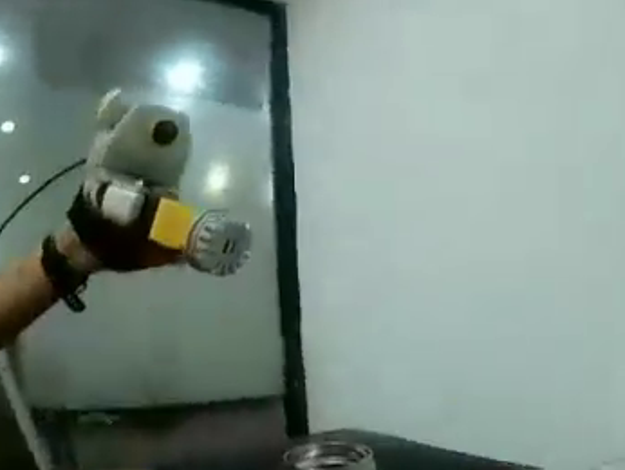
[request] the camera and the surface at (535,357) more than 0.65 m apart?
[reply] no
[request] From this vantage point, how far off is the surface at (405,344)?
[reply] approx. 0.725 m
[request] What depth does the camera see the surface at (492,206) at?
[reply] approx. 0.595 m
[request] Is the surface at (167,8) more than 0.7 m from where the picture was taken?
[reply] yes
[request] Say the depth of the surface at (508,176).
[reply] approx. 0.574 m
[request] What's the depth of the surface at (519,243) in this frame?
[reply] approx. 0.544 m
